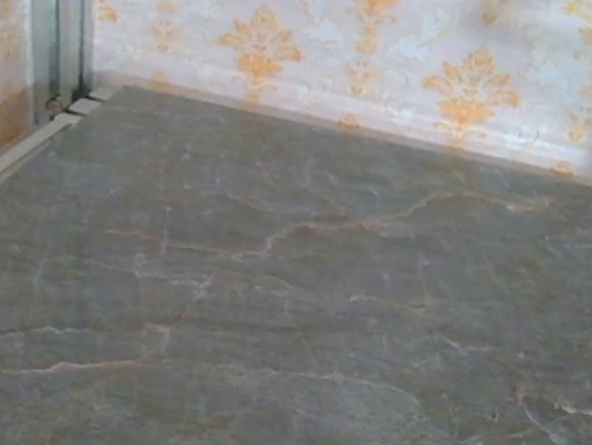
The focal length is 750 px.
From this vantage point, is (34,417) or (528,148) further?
(528,148)

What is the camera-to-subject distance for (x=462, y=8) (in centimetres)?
47.4

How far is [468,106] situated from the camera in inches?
19.65

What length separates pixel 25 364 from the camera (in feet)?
0.890

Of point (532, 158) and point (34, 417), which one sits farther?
point (532, 158)

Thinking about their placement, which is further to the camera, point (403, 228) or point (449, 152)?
point (449, 152)

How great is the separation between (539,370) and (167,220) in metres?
0.185

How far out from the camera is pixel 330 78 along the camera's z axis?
20.19 inches

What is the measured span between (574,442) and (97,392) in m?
0.176

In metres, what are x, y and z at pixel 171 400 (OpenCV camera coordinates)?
(-0.046, 0.065, 0.269)

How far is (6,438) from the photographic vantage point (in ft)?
0.788

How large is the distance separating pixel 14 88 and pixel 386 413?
36.8cm

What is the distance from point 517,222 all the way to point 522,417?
0.159m

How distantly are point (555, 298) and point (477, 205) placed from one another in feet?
0.285

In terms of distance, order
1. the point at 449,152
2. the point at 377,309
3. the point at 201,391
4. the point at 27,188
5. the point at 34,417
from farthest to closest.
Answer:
1. the point at 449,152
2. the point at 27,188
3. the point at 377,309
4. the point at 201,391
5. the point at 34,417

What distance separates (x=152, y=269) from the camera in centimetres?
33.6

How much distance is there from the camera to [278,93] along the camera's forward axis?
1.726ft

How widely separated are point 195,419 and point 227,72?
32.0cm

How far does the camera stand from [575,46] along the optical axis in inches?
18.47

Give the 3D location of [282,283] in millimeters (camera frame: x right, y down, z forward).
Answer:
(-7, 28, 343)

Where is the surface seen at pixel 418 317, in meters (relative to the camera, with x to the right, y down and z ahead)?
(0.053, 0.042, 0.336)

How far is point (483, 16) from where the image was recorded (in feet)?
1.553

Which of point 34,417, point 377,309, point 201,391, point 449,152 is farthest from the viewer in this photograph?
point 449,152
